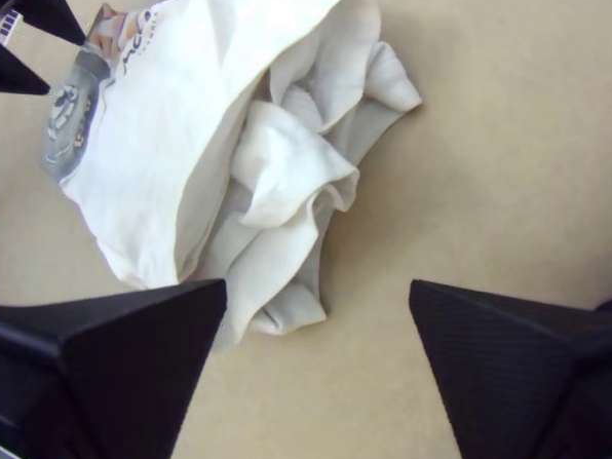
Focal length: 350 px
I want to know how far the spot at (387, 41) is from the camera.
A) 30.4 centimetres B) 14.0 centimetres C) 20.6 centimetres
C

What's the camera's distance to the spot at (260, 263)?
A) 55.8 centimetres B) 15.3 centimetres C) 23.5 centimetres D) 36.2 centimetres
B

Nearer to camera: the spot at (576, 88), or the spot at (108, 48)?
A) the spot at (576, 88) B) the spot at (108, 48)
A

Estimate how far from the lens the spot at (183, 350) is.
A) 4.6 centimetres B) 8.4 centimetres C) 15.2 centimetres
B

How far away does the spot at (462, 81) sit from the point where this was shot?
A) 19.0 centimetres B) 9.3 centimetres C) 38.8 centimetres D) 4.5 centimetres
A

Is the spot at (372, 373) nearer than 9.6 centimetres to the camera or not?
A) No B) Yes
A

